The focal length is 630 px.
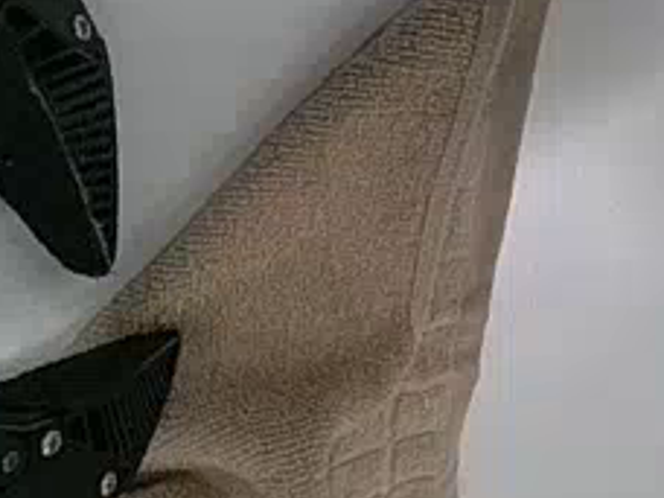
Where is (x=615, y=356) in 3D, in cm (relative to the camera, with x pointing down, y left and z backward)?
(5.9, -15.6, -33.2)

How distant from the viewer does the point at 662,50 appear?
243 millimetres

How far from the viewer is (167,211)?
19.1cm

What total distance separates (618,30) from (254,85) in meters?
0.143

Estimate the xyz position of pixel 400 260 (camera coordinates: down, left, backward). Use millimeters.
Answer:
(4, -26, -235)

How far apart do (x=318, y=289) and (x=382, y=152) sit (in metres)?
0.054

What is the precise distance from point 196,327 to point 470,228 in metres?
0.106

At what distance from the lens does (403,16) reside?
0.190 m

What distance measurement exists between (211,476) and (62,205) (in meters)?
0.120

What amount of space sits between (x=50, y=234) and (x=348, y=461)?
0.155 m

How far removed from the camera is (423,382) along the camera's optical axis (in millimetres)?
270

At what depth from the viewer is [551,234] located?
26.6 cm

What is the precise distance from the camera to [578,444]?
1.171 ft

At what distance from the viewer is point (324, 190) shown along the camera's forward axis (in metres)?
0.209

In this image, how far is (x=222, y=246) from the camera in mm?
204

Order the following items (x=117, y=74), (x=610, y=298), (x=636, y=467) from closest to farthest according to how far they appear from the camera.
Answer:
(x=117, y=74)
(x=610, y=298)
(x=636, y=467)

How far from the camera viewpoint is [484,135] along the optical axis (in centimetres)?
22.0

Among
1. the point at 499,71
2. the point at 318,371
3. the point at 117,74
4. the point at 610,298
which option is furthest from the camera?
the point at 610,298

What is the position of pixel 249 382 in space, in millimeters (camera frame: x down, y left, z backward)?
(49, 30, -235)

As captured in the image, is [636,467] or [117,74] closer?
[117,74]

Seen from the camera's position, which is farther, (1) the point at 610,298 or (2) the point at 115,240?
(1) the point at 610,298

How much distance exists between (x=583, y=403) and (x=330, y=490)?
15.9 cm

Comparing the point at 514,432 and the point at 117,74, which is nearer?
the point at 117,74
